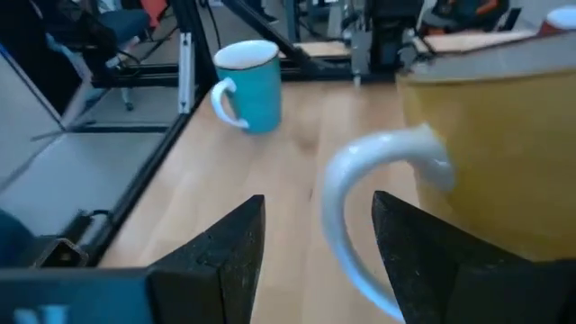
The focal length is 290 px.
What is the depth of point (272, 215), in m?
0.347
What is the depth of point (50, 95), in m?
2.018
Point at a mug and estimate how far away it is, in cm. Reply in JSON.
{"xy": [247, 61], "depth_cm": 39.8}
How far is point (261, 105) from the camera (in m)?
0.431
